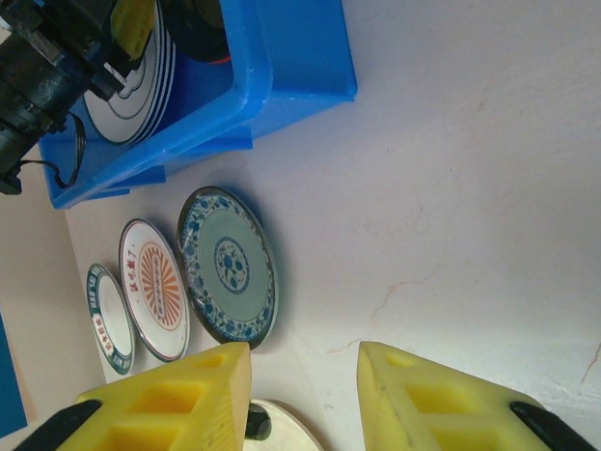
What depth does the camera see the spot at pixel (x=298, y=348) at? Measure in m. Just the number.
0.310
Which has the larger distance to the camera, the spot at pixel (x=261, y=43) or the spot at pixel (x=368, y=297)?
spot at pixel (x=368, y=297)
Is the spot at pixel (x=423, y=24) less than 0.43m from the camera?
yes
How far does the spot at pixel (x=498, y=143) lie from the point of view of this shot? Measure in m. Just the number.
0.182
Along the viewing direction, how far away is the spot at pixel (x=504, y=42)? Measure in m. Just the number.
0.173
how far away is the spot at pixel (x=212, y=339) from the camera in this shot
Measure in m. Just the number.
0.404
